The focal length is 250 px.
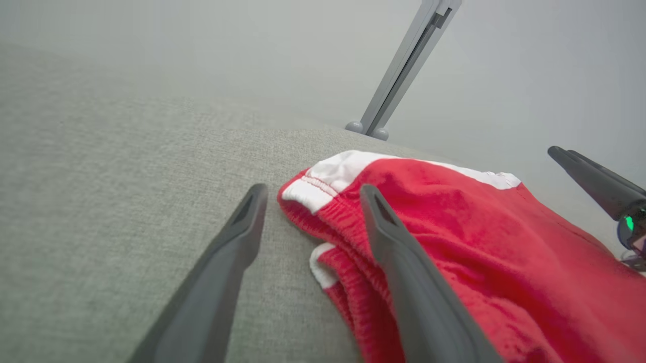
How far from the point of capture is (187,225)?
0.12 meters

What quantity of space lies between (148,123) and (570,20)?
0.69m

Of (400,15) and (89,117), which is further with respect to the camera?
(400,15)

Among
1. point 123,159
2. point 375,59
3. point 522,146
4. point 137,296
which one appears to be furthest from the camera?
point 522,146

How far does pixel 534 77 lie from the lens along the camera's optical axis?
49.9 centimetres

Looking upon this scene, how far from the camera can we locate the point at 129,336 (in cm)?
8.5

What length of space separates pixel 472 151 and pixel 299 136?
573 mm

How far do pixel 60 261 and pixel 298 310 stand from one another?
10.0 cm

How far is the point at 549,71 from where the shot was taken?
1.610ft

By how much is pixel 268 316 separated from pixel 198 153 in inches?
4.48

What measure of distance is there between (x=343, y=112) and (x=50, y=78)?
1.487 ft

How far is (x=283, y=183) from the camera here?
16.9 centimetres

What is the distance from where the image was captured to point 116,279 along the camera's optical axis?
9.6 cm

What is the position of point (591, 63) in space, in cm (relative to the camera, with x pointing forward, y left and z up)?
(47.6, -56.1, 23.2)

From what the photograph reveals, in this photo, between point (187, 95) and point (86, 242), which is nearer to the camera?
point (86, 242)

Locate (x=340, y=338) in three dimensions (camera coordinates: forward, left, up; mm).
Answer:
(109, -8, -73)

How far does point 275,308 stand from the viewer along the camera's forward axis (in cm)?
10.9

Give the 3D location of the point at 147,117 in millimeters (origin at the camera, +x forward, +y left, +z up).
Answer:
(175, 126, 42)

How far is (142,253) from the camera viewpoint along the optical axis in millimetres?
107

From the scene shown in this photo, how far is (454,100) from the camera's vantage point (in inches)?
21.15

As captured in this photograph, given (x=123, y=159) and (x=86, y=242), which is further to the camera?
(x=123, y=159)

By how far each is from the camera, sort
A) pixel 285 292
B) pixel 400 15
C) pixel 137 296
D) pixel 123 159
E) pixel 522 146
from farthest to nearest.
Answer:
pixel 522 146, pixel 400 15, pixel 123 159, pixel 285 292, pixel 137 296

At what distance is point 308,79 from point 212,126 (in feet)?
1.13
